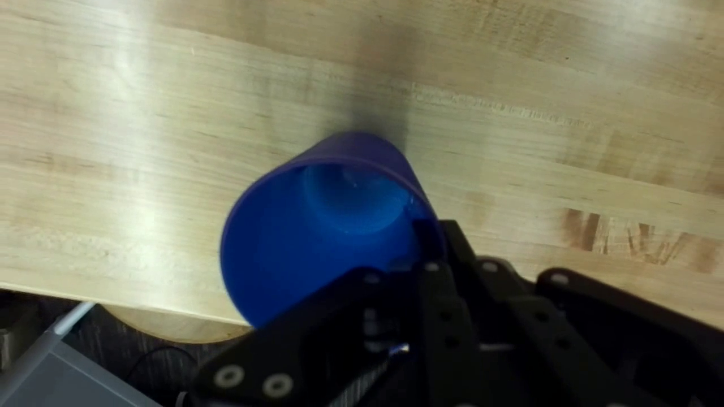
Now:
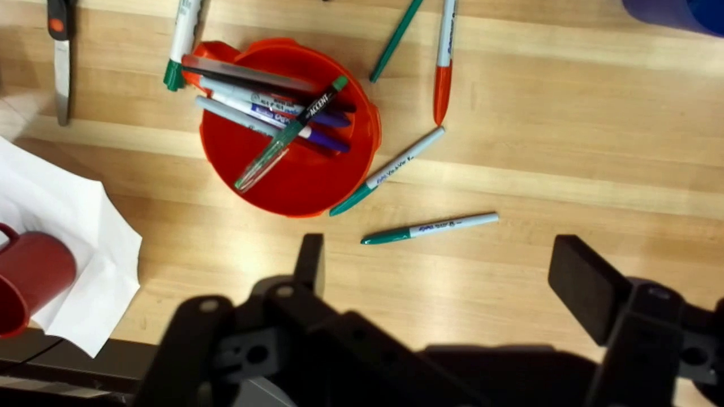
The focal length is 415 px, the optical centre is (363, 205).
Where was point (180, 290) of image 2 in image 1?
out of view
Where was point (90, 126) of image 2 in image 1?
out of view
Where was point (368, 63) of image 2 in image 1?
out of view
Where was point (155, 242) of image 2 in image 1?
out of view
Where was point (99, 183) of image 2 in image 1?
out of view
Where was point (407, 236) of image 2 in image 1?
out of view
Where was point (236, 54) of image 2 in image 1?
out of view
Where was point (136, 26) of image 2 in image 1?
out of view
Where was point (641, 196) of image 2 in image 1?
out of view
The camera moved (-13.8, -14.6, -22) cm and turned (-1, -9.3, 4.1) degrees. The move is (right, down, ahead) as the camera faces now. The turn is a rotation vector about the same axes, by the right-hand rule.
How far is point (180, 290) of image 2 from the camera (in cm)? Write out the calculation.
In image 1: out of view, so can't triangulate
Depth ≈ 49.7 cm
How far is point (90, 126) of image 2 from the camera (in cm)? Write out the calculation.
In image 1: out of view, so can't triangulate
Depth ≈ 42.4 cm
